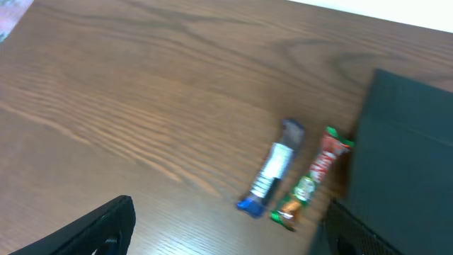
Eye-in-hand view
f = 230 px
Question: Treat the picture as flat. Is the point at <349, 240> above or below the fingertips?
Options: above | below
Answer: below

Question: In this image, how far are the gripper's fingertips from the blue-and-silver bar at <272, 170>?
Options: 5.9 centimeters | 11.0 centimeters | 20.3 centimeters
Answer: 20.3 centimeters

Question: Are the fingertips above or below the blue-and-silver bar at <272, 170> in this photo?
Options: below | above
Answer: below

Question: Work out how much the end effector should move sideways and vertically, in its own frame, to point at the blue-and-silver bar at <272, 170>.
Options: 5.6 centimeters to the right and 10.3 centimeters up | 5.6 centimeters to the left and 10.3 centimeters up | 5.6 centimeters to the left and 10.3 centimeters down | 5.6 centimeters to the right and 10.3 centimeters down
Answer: 5.6 centimeters to the right and 10.3 centimeters down

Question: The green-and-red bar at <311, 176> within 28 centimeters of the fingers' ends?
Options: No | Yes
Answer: Yes

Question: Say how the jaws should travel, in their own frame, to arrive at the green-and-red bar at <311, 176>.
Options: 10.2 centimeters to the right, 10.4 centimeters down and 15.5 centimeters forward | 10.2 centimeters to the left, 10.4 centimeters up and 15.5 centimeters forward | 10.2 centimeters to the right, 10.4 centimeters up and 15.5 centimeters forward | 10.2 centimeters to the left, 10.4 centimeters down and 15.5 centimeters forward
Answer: 10.2 centimeters to the right, 10.4 centimeters down and 15.5 centimeters forward

